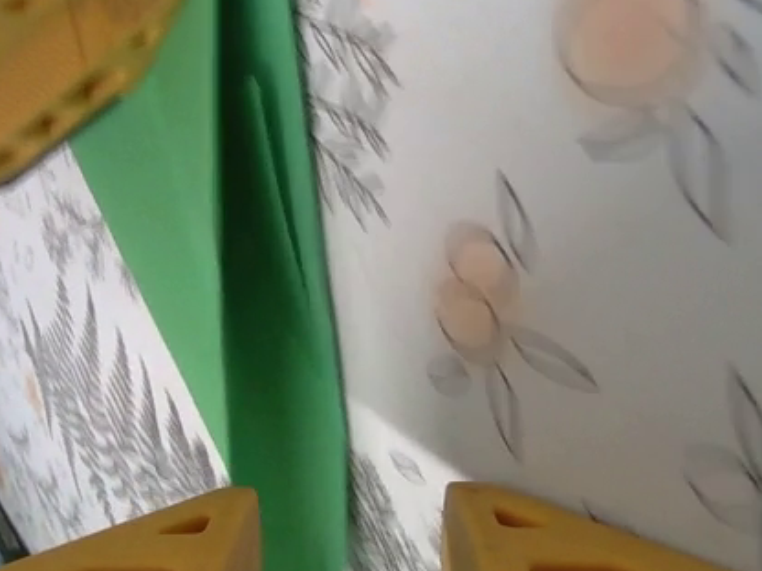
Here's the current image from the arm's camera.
<question>How should the TCP move, along its own three axes, to reach the green paper at pixel (196, 165), in cm?</question>
<answer>From the current fingertip position, the green paper at pixel (196, 165) is reached by moving 2.6 centimeters left, 3.2 centimeters up and 4.8 centimeters forward.</answer>
